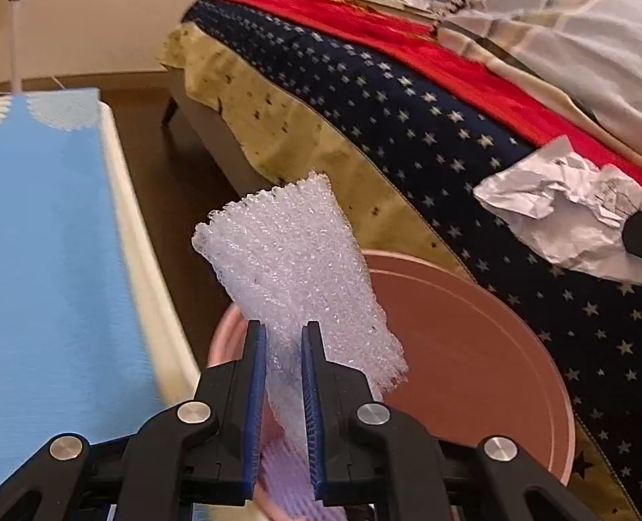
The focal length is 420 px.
- Of the paper near x=568, y=218 and the spot at x=83, y=474, which is a longer way from the camera?
- the paper near x=568, y=218
- Tell me the distance between the camera and the pink trash bin near x=508, y=350. Roughly is fine.
- 12 inches
- Depth estimate for the starred navy cover near x=419, y=140, please. Roughly is fine.
- 14 inches
- Need the camera-distance difference: the spot at x=24, y=87 minus the spot at x=547, y=383. Roughly is fine.
- 32 inches
- Give me the range from the camera to the spot at x=189, y=133. Roughly is fine.
- 48 inches
- Please report the distance between the lens and the spot at x=450, y=79. Roughly is fine.
- 14 inches
